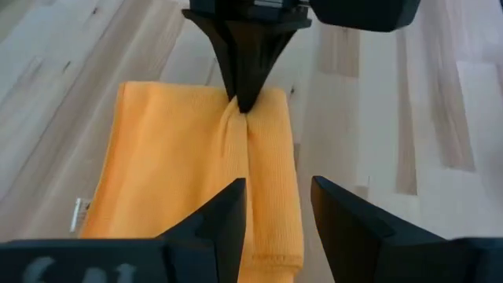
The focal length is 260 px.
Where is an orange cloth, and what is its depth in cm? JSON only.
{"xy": [187, 145], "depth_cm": 18.9}
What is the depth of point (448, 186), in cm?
18.3
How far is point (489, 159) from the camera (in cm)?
19.1
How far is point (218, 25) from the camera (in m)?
0.169
